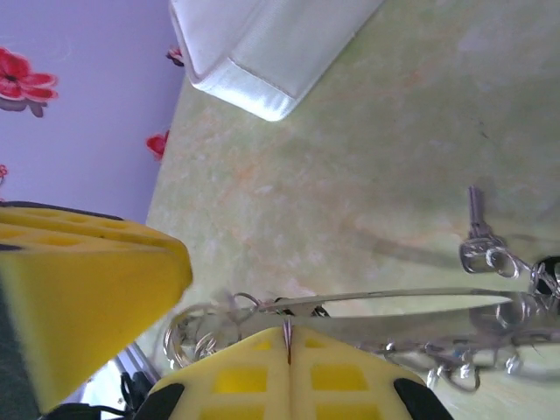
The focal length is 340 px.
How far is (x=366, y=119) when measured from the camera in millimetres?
280

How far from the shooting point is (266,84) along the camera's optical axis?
0.315 m

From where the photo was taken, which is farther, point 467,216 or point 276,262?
point 276,262

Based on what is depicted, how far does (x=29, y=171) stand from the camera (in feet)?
1.777

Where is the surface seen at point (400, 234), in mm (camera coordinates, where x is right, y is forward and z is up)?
(83, 238, -16)

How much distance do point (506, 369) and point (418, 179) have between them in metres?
0.123

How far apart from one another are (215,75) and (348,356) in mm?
280

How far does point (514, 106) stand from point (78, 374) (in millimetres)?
243

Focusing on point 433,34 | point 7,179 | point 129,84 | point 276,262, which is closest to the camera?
point 433,34

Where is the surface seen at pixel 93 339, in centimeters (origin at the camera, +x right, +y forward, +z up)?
(-4.2, 7.5, -2.9)

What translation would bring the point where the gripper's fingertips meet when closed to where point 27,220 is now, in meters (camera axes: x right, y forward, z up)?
(-0.079, 0.009, 0.034)

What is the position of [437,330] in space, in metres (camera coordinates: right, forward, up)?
(0.095, 0.206, -0.073)

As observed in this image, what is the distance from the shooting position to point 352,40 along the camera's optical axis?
0.308 metres

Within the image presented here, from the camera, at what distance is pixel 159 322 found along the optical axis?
1.572 feet

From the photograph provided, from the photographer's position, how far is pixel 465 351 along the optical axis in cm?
19.3

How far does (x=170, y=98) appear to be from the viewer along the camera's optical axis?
26.11 inches

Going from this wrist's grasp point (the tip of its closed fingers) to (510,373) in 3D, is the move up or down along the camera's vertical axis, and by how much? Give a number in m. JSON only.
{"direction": "down", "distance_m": 0.049}

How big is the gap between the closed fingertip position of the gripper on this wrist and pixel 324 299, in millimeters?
181

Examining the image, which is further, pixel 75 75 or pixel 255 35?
pixel 75 75

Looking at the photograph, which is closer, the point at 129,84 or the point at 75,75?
the point at 75,75

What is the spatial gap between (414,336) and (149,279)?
185mm

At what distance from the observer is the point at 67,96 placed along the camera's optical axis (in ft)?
1.829

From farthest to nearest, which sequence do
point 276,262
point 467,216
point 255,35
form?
point 276,262 → point 255,35 → point 467,216

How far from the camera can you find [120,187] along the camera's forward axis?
63.3 cm

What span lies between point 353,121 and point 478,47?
3.99 inches

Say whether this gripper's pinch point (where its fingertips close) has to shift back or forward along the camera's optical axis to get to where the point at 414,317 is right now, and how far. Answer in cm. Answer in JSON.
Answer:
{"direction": "forward", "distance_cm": 12.6}

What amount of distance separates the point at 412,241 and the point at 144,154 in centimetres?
56.3
